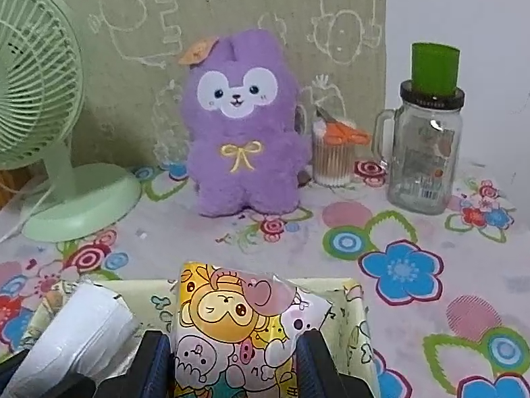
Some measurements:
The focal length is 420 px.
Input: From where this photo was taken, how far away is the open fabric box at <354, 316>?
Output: roughly 21.2 centimeters
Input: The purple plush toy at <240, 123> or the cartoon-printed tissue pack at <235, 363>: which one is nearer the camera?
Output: the cartoon-printed tissue pack
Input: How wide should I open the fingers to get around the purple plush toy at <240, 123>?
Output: roughly 12.2 centimeters
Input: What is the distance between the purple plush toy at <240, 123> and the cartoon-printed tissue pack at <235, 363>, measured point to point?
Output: roughly 35.4 centimeters
